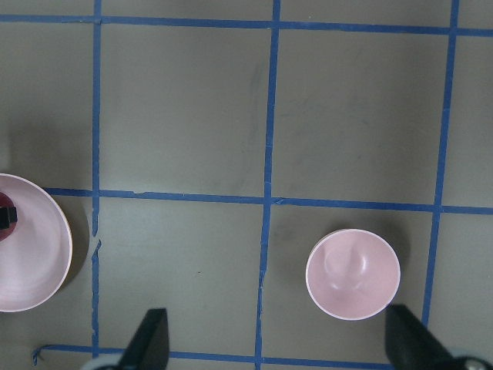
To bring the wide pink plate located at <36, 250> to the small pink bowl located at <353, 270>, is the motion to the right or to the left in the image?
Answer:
right
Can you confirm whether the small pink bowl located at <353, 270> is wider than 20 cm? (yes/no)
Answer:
no
